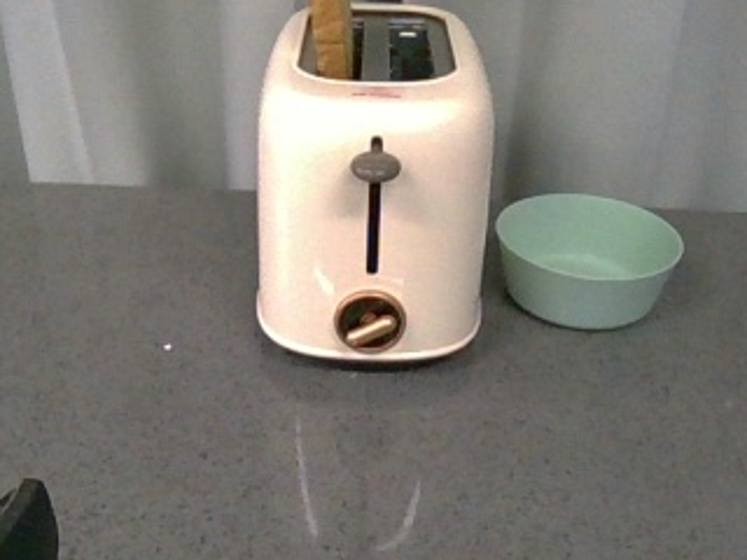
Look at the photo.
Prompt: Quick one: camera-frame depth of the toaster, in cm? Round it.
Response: about 46 cm

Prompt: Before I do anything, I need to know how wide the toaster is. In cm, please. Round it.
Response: about 12 cm

